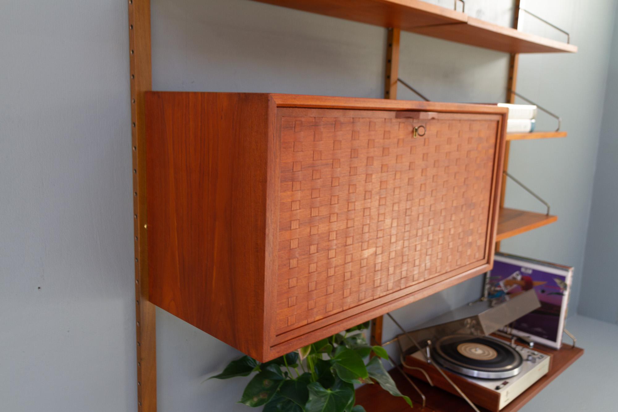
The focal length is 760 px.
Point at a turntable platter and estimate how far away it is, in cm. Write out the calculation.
Location: (477, 356)
Edges: (432, 348), (521, 364)
Size in pixels = √((521 − 432)² + (364 − 348)²) = 90 px
Actual size ≈ 28.5 cm
Depth = focal length × actual size ÷ size in pixels = 760 × 28.5 ÷ 90 = 240.7 cm
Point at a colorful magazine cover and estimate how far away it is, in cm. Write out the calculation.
Location: (545, 289)
Edges: (499, 252), (561, 344)
Size in pixels = √((561 − 499)² + (344 − 252)²) = 111 px
Actual size ≈ 39.3 cm
Depth = focal length × actual size ÷ size in pixels = 760 × 39.3 ÷ 111 = 269.1 cm
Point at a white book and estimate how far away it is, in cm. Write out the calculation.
Location: (520, 111)
Edges: (498, 106), (535, 113)
Size in pixels = √((535 − 498)² + (113 − 106)²) = 38 px
Actual size ≈ 11.8 cm
Depth = focal length × actual size ÷ size in pixels = 760 × 11.8 ÷ 38 = 236.0 cm
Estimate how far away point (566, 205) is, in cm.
335.3
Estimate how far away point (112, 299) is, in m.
1.726
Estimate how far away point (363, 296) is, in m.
1.750
